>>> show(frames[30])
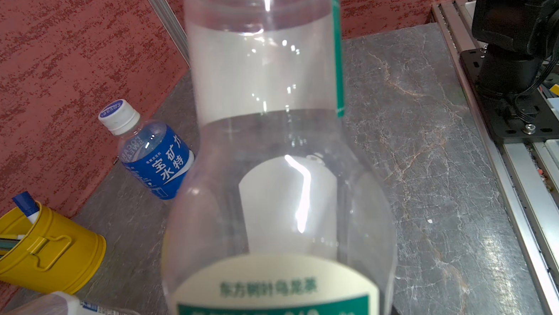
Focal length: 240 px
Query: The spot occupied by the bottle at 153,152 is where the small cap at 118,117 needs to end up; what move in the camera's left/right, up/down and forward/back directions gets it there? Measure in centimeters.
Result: 2.5 cm to the right, 3.5 cm down and 2.0 cm forward.
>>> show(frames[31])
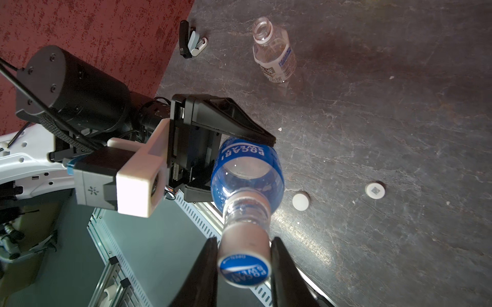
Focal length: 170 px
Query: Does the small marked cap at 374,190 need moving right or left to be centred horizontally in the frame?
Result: Left.
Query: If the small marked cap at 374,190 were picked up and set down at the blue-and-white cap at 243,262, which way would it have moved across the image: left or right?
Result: Left.
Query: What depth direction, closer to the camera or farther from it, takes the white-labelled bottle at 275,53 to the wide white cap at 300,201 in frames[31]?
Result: Farther.
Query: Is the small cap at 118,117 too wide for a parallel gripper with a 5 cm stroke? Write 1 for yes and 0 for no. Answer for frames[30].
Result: 0
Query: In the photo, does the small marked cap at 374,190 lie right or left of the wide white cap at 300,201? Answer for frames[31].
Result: Right.
